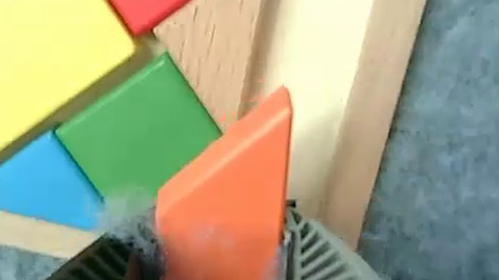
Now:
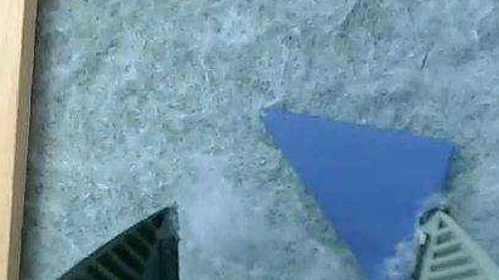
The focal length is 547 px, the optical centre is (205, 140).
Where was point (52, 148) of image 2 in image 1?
[417, 89]
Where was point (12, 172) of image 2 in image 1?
[391, 114]
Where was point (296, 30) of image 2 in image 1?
out of view
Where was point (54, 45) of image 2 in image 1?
out of view
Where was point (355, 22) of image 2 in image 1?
out of view
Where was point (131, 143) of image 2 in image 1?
out of view
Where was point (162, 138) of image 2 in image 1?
out of view
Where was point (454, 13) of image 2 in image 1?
out of view
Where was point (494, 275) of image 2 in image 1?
on the gripper
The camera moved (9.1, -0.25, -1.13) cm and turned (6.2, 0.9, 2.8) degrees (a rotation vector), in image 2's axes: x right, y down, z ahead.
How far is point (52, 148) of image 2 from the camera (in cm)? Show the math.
In image 1: (417, 89)
Lens distortion: small
Without the rotation = (417, 89) rotated by (-6.2, -0.9, -2.8) degrees = (405, 138)
Disparity in x = 405 - 52 = 353 px
Pixels from centre = 405 - 205 = 200 px
Depth = (focal length * move right - pixels from centre * move ahead) / disparity = (547 * 9.1 - 200 * (-1.13)) / 353 = (4977.7 - (-226)) / 353 = 5203.7 / 353 = 14.7 cm
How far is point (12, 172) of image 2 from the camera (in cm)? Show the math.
In image 1: (391, 114)
Lens distortion: small
Without the rotation = (391, 114) rotated by (-6.2, -0.9, -2.8) degrees = (381, 164)
Disparity in x = 381 - 12 = 369 px
Pixels from centre = 381 - 205 = 176 px
Depth = (focal length * move right - pixels from centre * move ahead) / disparity = (547 * 9.1 - 176 * (-1.13)) / 369 = (4977.7 - (-198.88)) / 369 = 5176.58 / 369 = 14.0 cm
